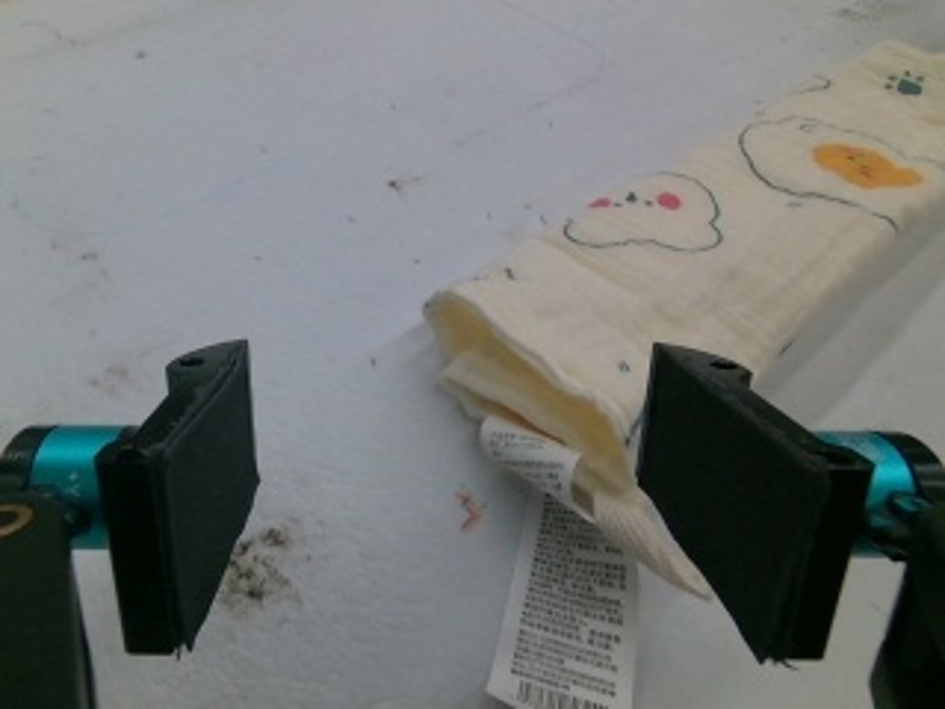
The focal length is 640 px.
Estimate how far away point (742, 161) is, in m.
0.24
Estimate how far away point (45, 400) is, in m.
0.18
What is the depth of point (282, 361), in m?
0.20
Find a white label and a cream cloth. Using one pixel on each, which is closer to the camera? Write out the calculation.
White label: at (562, 669), depth ≈ 14.4 cm
Cream cloth: at (698, 261), depth ≈ 19.5 cm
Comparison: 14.4 < 19.5
Closer to the camera: white label
